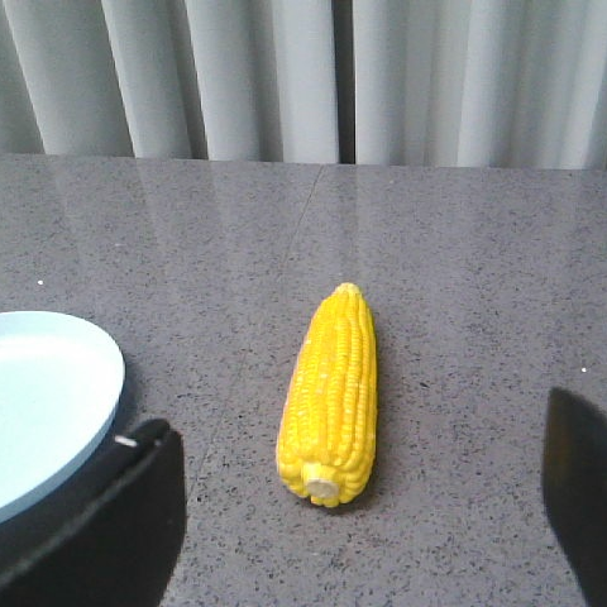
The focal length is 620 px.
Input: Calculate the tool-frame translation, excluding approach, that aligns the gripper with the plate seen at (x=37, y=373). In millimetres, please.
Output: In the gripper's own frame, pointing the fingers straight at the plate seen at (x=37, y=373) calls for a shift of 215 millimetres left and 127 millimetres down.
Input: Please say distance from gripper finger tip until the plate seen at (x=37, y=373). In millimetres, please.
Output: The fingertips are 367 millimetres from the plate seen at (x=37, y=373).
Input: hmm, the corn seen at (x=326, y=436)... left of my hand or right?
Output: I'm going with left.
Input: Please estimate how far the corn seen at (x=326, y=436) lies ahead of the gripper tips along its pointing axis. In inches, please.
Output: 6.5 inches forward.
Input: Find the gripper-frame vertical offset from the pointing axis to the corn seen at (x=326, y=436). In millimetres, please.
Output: The up/down offset of the corn seen at (x=326, y=436) from the tool axis, in the gripper's own frame, is 106 millimetres down.
